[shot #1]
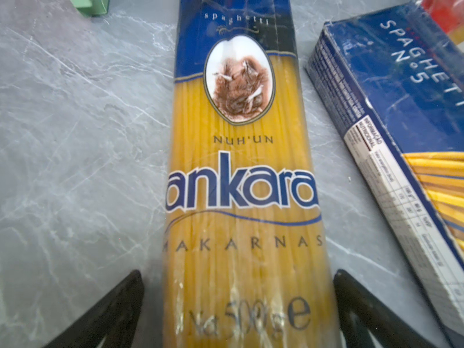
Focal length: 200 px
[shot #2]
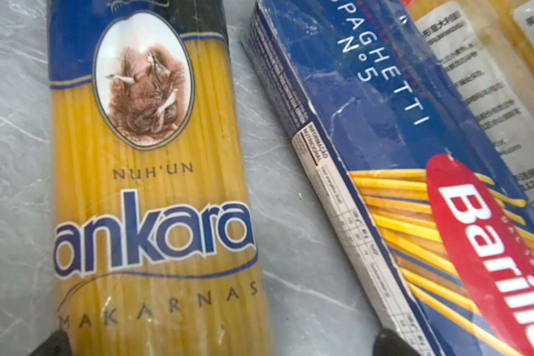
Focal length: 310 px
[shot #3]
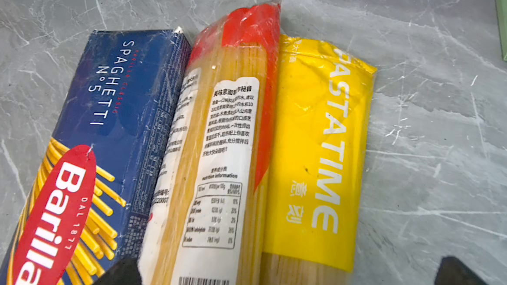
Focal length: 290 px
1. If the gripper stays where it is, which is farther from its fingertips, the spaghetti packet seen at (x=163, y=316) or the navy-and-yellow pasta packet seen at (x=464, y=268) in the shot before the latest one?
navy-and-yellow pasta packet
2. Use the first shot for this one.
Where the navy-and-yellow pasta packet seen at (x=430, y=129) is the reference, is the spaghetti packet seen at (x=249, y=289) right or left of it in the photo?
left
